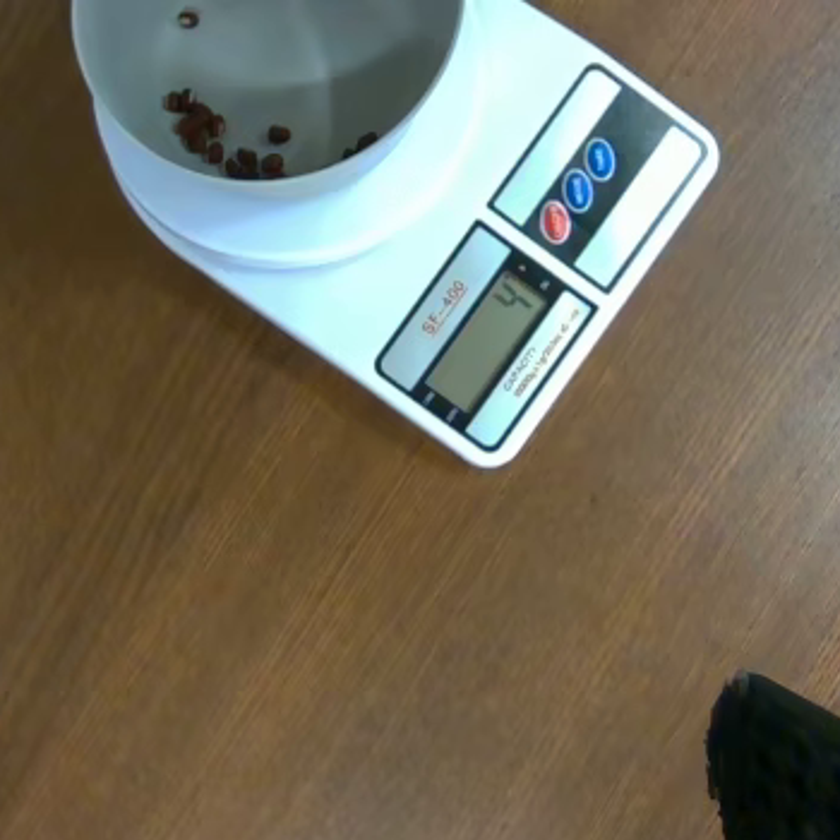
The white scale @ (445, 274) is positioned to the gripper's right.
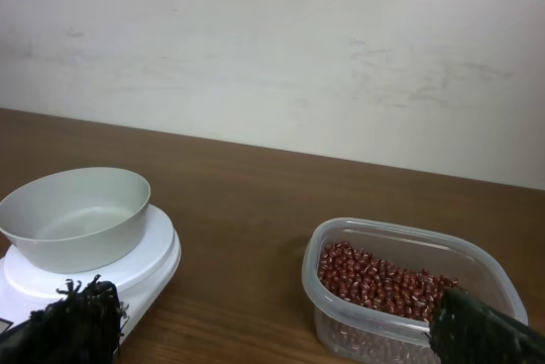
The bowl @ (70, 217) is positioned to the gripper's left.
